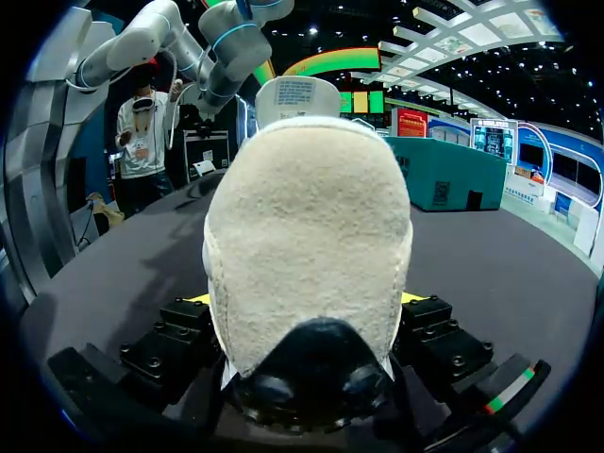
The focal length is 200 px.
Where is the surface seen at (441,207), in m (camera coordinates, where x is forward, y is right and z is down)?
(0.333, 0.269, -0.019)

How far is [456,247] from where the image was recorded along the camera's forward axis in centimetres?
21.0

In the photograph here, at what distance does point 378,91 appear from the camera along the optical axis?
6054 millimetres

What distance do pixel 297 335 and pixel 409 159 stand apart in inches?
17.09

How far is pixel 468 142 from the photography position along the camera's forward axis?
17.937 ft

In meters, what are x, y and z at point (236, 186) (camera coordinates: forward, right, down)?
(0.057, -0.021, -0.009)

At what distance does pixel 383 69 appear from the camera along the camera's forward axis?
5639mm

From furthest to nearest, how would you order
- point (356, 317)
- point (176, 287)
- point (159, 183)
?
point (159, 183)
point (176, 287)
point (356, 317)

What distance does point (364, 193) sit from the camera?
2.20 inches

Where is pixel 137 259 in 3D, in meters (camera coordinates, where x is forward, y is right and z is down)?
(0.184, -0.216, 0.054)

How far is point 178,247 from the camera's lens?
8.69 inches

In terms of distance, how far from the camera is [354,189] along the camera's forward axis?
0.056m

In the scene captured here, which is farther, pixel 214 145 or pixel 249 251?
pixel 214 145

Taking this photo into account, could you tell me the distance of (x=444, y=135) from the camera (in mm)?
5768

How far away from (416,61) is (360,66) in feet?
7.161

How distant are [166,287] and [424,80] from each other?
9095mm

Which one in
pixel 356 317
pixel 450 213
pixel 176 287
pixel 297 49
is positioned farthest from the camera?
pixel 297 49

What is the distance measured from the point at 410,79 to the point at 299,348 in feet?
29.594

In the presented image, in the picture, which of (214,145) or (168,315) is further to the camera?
(214,145)

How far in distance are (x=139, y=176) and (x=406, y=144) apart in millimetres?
1533

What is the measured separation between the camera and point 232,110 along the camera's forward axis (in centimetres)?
481.8

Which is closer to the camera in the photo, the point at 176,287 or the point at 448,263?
the point at 176,287

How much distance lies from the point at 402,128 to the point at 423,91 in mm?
2436
